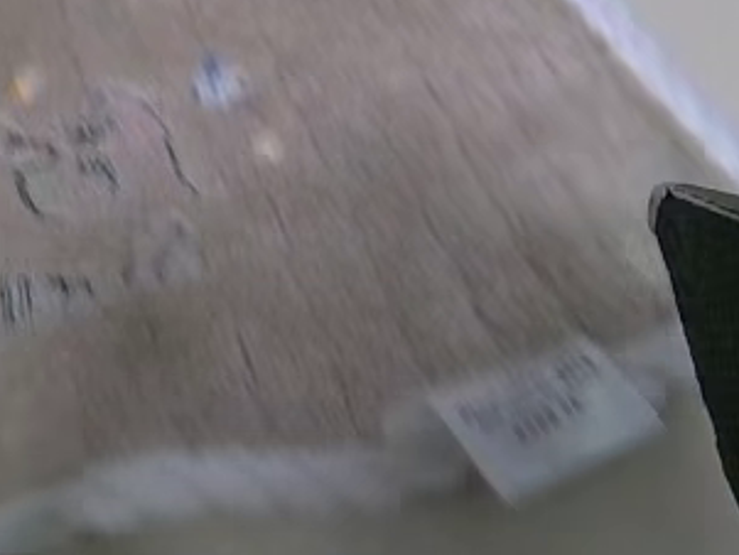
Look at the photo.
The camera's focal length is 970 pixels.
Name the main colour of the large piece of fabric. Greyish brown
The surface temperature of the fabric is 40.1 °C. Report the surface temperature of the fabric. The surface temperature of the fabric is 40.1 °C.
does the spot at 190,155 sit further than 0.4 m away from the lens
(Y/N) N
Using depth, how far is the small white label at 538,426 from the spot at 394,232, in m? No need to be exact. 0.04
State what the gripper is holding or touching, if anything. Nothing that can be seen
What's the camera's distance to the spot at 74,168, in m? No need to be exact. 0.16
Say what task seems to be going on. Possibly handling or folding a cloth
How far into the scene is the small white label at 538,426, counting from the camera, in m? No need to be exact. 0.14
